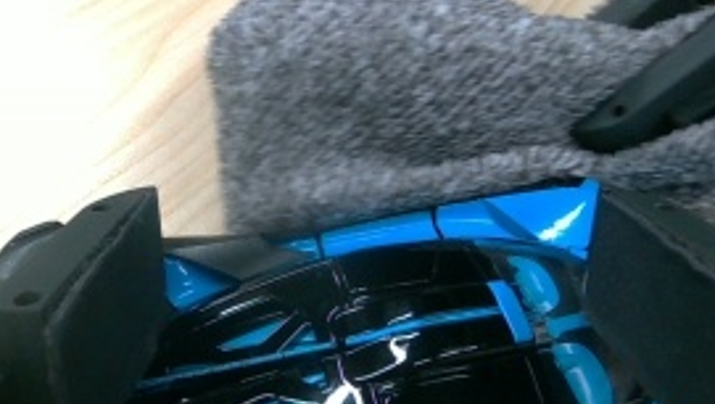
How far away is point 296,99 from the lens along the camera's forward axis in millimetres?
127

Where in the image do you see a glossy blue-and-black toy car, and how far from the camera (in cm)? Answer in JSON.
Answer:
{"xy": [394, 357], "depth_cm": 9.3}

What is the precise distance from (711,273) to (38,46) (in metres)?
0.192

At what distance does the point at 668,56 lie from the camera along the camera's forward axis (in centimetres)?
12.6

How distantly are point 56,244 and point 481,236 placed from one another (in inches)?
3.06

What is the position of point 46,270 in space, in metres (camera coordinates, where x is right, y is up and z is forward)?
(-0.036, -0.008, 0.065)

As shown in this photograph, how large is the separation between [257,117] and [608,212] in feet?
0.250

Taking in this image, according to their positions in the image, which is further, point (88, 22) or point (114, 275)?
point (88, 22)

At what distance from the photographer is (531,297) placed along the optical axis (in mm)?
105

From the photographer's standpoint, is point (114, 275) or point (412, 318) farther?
point (412, 318)

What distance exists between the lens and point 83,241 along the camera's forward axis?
0.071 metres

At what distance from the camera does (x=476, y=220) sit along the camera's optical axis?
0.390 feet

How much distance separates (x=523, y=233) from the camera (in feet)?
0.386

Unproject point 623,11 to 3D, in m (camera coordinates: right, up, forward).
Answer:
(0.064, 0.046, 0.141)

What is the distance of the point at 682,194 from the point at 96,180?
0.143 m

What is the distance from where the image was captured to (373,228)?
0.379ft

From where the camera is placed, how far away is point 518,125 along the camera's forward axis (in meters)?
0.130

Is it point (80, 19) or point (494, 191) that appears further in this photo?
point (80, 19)
